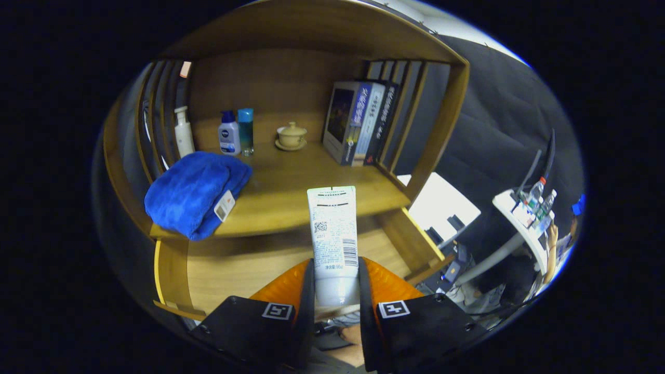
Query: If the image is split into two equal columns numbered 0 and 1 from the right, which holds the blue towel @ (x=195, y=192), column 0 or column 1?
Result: column 1
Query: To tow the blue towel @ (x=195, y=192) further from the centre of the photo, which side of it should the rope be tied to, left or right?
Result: left
